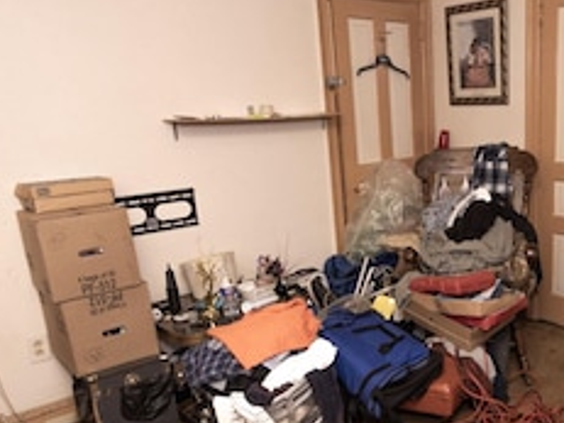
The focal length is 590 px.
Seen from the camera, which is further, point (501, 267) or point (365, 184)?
point (365, 184)

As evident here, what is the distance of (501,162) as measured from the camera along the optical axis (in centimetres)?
309

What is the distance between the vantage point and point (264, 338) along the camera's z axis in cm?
245

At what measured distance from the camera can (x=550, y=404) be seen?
96.1 inches

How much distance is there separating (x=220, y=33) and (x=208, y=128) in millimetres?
472

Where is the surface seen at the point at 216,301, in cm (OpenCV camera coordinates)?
(-27, 46, 306)

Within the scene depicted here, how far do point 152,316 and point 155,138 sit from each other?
864 mm

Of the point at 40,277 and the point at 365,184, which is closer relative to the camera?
the point at 40,277

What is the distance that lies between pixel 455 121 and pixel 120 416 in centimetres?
253

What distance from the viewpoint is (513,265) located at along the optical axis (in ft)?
8.71

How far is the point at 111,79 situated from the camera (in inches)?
118

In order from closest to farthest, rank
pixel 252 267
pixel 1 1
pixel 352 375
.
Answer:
pixel 352 375
pixel 1 1
pixel 252 267

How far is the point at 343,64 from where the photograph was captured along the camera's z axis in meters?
3.53

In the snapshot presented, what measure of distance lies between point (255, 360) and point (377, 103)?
1942 mm

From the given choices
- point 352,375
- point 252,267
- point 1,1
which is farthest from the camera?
point 252,267

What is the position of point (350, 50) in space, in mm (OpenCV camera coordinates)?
(452, -928, 3560)

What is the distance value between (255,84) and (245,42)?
206 millimetres

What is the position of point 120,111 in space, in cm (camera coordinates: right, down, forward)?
(-65, -43, 303)

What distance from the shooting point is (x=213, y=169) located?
10.8 feet

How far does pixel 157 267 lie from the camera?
3186 mm

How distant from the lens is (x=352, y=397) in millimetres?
2421

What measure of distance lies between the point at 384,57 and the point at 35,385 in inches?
98.8

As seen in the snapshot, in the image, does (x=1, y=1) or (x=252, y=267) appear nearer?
(x=1, y=1)
